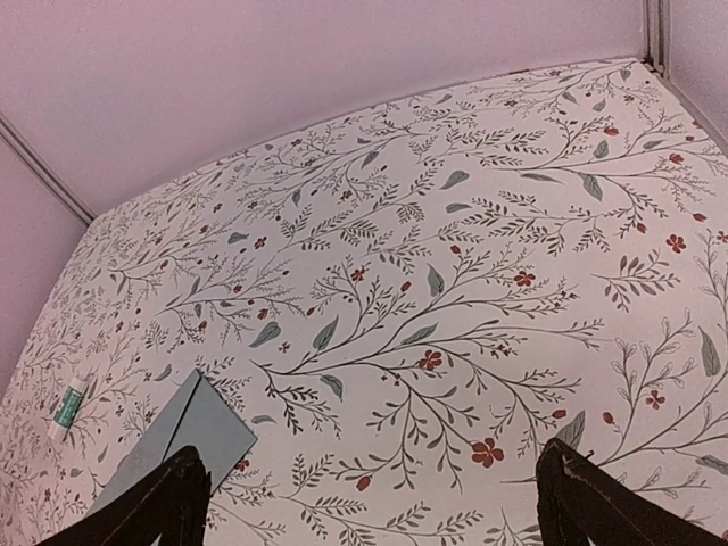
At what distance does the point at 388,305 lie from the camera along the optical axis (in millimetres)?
301

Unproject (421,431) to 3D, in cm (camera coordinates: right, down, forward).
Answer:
(3.5, 10.2, 23.0)

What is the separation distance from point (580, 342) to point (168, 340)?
0.39 metres

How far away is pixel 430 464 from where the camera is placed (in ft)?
0.70

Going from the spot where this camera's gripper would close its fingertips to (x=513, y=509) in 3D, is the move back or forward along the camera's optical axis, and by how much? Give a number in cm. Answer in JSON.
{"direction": "forward", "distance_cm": 8.6}

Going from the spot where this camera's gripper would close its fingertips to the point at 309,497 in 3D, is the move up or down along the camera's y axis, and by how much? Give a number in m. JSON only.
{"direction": "down", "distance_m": 0.100}

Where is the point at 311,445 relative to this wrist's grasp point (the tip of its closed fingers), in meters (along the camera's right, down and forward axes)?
(-0.039, 0.070, 0.158)

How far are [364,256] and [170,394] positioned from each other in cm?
23.1

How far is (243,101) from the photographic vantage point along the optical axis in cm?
55.2

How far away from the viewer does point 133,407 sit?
1.117ft

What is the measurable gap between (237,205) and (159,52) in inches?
11.69

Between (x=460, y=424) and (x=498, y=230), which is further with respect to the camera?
(x=498, y=230)

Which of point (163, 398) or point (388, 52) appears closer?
point (163, 398)

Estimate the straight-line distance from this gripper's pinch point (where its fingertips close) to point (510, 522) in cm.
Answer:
14.4

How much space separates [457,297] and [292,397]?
0.14 meters

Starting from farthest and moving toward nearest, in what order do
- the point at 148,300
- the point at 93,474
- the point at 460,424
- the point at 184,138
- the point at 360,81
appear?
the point at 184,138, the point at 360,81, the point at 148,300, the point at 93,474, the point at 460,424

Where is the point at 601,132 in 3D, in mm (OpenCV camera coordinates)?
(236, -138, 323)

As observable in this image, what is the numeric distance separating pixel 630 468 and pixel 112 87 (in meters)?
0.82

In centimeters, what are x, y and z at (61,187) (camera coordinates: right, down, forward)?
(-72.7, -20.0, 71.9)

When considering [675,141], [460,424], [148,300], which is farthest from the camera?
[148,300]

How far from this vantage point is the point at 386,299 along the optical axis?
1.001ft

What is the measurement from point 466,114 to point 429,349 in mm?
295

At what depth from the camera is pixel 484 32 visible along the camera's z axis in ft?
1.41

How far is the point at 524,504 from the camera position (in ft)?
0.58

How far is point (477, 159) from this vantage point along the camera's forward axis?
0.36m

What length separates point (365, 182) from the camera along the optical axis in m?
0.41

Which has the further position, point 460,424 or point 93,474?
point 93,474
